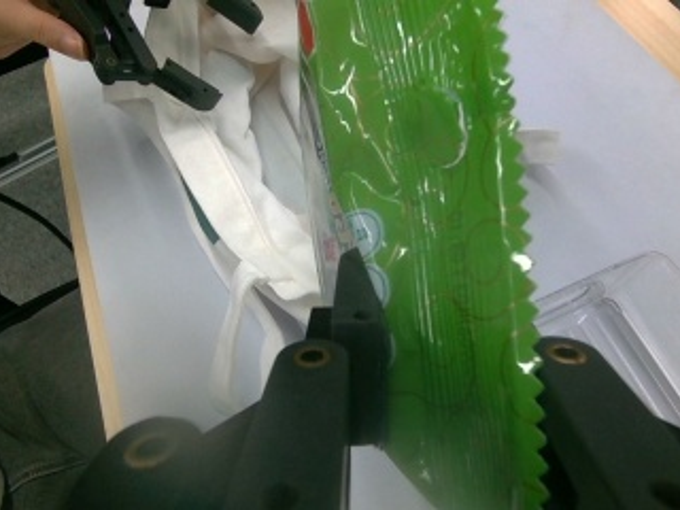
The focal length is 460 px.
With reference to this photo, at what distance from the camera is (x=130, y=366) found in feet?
1.18

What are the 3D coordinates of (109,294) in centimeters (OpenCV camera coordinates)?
(-18.7, 3.2, 38.8)

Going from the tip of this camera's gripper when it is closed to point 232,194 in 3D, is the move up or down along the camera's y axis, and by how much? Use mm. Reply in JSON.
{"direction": "up", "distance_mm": 46}

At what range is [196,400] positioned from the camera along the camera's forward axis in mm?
337

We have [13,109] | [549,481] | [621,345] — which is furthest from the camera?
[13,109]

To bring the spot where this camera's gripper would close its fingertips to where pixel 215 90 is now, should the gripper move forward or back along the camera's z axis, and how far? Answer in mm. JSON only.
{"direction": "forward", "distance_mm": 205}

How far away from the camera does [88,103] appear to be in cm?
47.8

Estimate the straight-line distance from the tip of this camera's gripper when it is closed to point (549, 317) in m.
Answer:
0.24

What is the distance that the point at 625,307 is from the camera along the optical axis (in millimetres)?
299

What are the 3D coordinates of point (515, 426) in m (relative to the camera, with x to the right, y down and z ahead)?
(0.025, 0.025, 0.065)

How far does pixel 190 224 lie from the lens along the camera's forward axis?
397 mm

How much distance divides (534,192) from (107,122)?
40.0cm

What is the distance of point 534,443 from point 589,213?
0.31m

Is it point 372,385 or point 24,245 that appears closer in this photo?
point 372,385

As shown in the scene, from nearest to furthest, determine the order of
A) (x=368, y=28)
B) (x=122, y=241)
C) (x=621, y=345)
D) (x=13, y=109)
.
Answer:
(x=368, y=28)
(x=621, y=345)
(x=122, y=241)
(x=13, y=109)

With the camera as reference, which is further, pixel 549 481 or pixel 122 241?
pixel 122 241

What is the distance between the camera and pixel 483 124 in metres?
0.07

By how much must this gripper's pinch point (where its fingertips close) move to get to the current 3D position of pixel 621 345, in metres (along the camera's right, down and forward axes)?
(0.169, 0.053, 0.180)

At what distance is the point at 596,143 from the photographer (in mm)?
348

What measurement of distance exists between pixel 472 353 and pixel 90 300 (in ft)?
1.30

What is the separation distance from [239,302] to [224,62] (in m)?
0.24

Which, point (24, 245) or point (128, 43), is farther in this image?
point (24, 245)

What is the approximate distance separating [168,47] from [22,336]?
321 millimetres

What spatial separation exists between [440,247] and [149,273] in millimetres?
355

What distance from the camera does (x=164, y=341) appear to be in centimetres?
36.1

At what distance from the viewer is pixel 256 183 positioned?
1.071 ft

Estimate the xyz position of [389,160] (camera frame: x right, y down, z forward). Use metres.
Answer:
(0.010, -0.018, 0.088)
